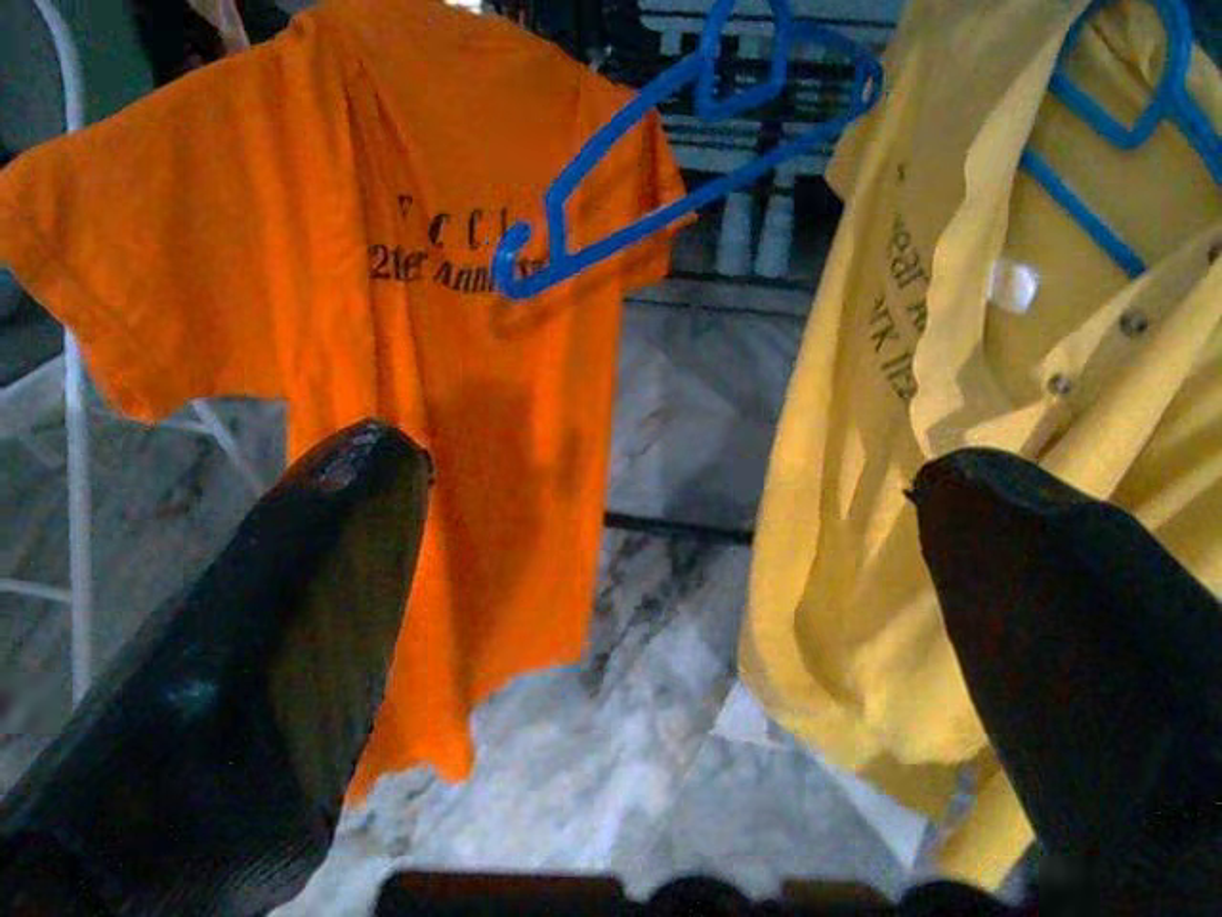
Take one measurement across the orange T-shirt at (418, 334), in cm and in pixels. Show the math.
Actual size ≈ 46.5 cm
Edge pixels: (237, 54), (592, 603)
Size in the image = √((592 − 237)² + (603 − 54)²) = 654 px
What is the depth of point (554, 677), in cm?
94.9
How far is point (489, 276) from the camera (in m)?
0.507
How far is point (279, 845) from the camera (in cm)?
6.7
